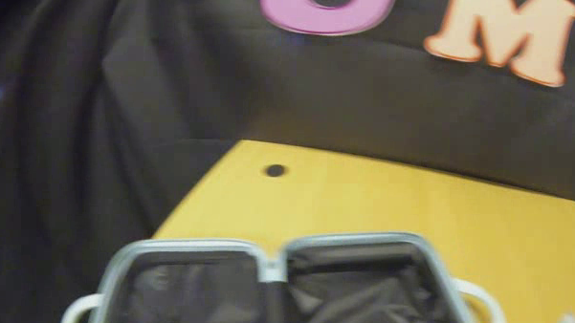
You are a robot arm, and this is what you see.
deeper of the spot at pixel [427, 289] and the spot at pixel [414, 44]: spot at pixel [414, 44]
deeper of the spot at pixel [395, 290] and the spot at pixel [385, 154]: spot at pixel [385, 154]
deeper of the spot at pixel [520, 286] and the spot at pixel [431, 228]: spot at pixel [431, 228]
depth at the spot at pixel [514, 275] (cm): 37
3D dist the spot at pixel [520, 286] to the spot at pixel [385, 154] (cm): 46
